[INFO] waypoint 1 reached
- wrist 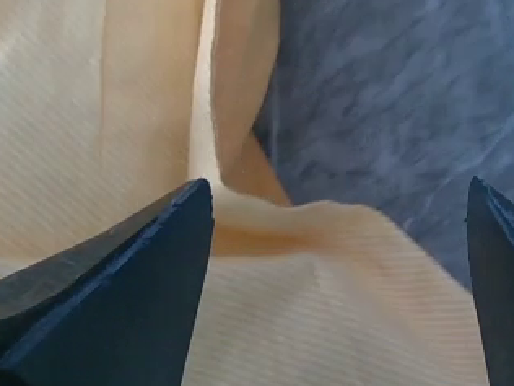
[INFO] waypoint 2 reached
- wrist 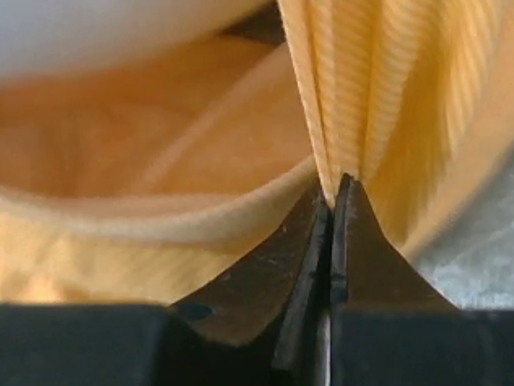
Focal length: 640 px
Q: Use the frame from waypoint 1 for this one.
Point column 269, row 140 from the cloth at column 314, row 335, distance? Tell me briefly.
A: Around 17.2 cm, point to point.
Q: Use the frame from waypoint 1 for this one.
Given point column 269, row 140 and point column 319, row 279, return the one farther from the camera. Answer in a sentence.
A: Point column 269, row 140 is farther.
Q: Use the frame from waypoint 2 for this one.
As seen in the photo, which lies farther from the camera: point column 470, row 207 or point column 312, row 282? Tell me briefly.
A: Point column 470, row 207, by depth.
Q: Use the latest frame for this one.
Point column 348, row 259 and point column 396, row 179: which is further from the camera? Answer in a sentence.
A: The more distant is point column 396, row 179.
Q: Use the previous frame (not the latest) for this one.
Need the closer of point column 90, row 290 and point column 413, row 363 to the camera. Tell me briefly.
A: Point column 90, row 290.
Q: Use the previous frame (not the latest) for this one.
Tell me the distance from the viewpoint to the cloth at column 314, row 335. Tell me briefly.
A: About 18.7 cm from the camera.
